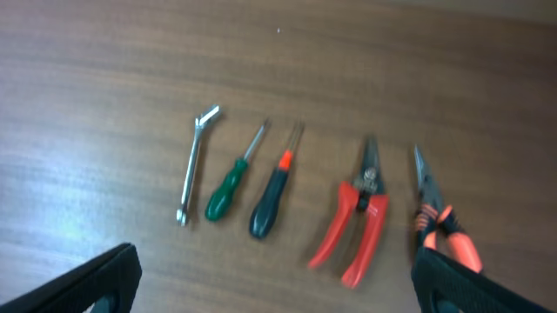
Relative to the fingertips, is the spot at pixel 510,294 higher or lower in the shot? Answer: lower
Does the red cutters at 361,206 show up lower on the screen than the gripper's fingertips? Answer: no
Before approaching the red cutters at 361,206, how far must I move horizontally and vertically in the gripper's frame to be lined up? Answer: 8.6 centimeters to the right, then 9.4 centimeters down
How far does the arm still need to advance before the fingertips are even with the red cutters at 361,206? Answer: 16.7 centimeters
